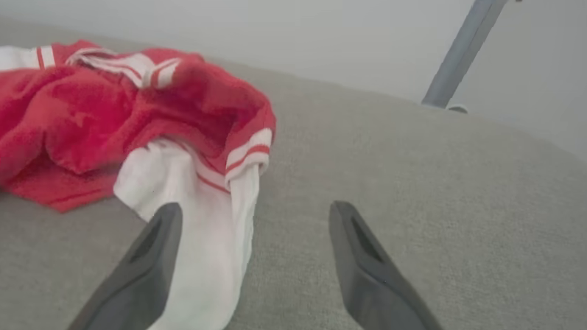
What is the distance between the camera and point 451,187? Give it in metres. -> 0.304
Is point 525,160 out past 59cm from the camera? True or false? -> false
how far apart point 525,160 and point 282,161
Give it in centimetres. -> 23.4
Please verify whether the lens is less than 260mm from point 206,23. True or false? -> false
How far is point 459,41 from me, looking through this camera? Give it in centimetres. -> 51.2
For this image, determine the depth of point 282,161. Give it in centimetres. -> 28.1
